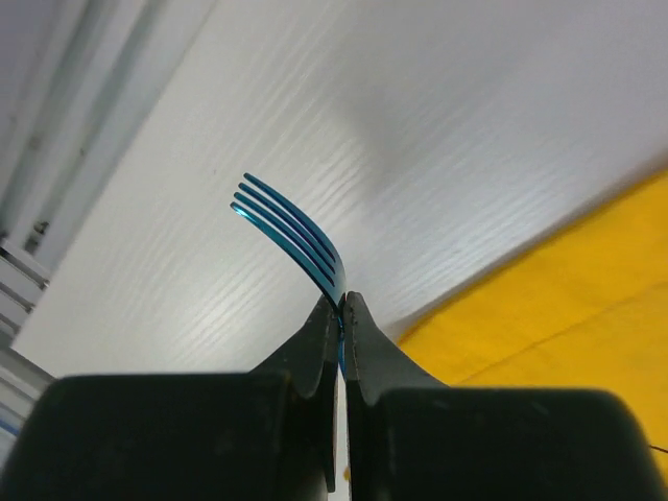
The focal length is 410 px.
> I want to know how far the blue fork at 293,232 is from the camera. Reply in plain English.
Around 13.0 cm.
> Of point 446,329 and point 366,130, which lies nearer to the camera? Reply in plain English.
Should be point 366,130.
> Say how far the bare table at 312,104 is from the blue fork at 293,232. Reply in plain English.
Straight line: 5.6 cm.
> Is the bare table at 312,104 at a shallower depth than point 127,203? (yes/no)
Yes
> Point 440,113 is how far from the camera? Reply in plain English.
Estimated at 14.8 cm.
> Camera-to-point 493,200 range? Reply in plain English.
It's 15.9 cm away.
